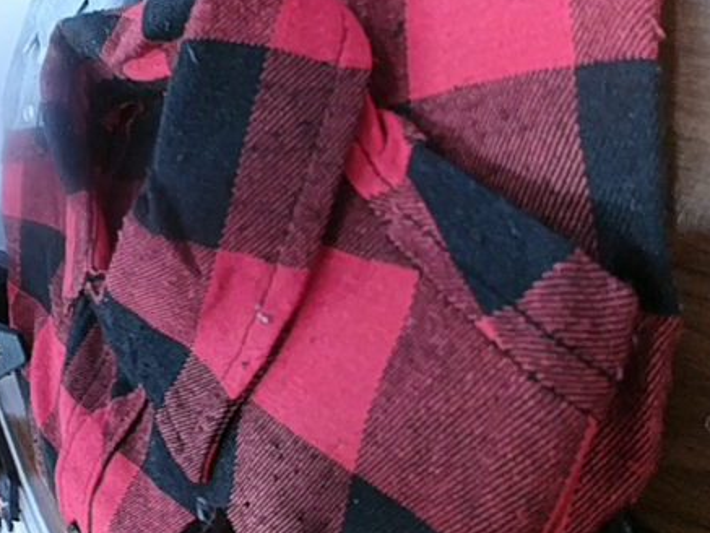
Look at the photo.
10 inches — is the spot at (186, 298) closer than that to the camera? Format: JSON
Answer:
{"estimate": true}
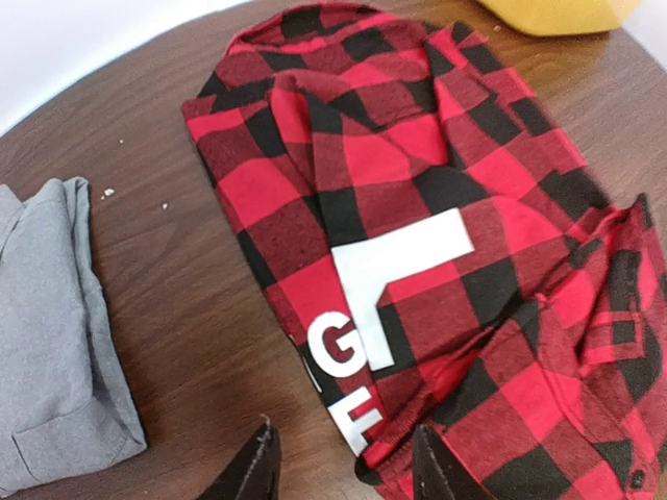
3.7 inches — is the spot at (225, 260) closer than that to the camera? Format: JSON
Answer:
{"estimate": false}
